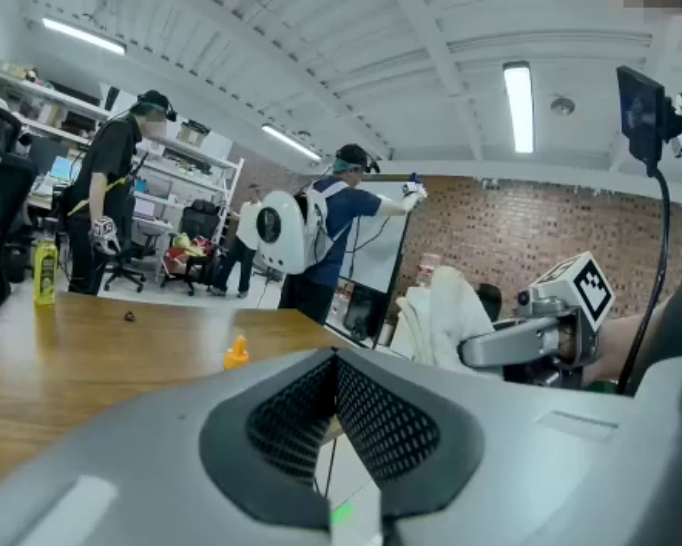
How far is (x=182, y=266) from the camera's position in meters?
2.654

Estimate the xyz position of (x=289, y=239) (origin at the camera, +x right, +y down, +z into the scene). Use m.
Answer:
(-0.236, -0.149, 1.033)

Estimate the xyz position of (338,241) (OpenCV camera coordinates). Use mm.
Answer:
(-13, -173, 1263)

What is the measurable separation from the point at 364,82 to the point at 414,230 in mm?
2138

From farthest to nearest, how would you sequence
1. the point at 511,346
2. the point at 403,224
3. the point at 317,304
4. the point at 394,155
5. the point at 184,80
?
the point at 394,155 → the point at 184,80 → the point at 403,224 → the point at 317,304 → the point at 511,346

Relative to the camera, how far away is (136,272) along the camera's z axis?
2.229 meters

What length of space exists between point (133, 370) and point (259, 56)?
288.6 cm

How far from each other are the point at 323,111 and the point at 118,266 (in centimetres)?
343.6

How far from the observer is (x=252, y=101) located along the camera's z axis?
2.975 meters

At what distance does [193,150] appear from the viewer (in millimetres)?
2692

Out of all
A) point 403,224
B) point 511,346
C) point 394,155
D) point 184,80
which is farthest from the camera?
point 394,155

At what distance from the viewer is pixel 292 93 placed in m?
2.640

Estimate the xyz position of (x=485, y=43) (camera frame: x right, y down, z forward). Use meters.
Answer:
(1.231, -1.830, 1.179)

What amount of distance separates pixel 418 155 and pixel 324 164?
2.142 meters

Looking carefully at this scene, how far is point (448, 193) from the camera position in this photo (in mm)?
3094

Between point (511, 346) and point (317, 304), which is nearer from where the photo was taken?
point (511, 346)

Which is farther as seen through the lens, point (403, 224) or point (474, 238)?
point (474, 238)

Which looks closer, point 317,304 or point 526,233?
point 317,304

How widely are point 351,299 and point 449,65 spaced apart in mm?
3042

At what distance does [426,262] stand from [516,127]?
1.882 meters

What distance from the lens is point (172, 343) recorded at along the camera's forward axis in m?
0.502

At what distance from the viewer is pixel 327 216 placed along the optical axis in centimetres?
118.0

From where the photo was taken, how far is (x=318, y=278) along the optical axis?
1.257 metres
